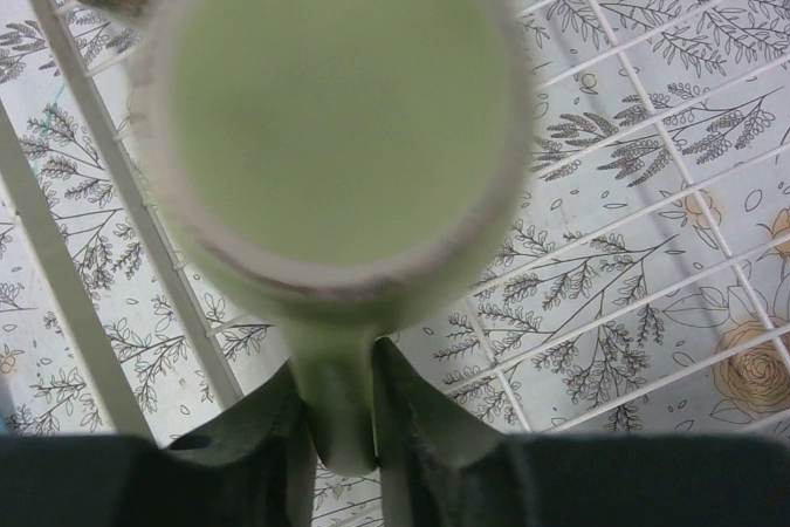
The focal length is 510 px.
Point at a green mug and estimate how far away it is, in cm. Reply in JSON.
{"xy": [332, 120], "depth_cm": 6.9}
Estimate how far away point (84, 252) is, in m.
0.230
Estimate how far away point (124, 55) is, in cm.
22.9
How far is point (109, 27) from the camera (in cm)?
22.9
